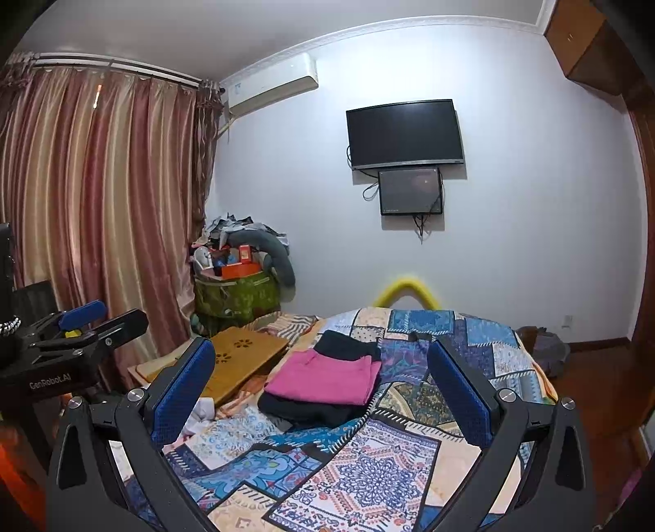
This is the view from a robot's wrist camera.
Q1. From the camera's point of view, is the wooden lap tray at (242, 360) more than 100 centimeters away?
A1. Nope

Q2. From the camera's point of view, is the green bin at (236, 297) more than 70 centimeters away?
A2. Yep

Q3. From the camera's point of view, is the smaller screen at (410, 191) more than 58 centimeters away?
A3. Yep

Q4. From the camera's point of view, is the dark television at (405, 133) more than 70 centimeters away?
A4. Yep

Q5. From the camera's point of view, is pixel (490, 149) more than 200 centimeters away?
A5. Nope

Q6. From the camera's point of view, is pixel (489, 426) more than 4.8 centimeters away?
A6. Yep

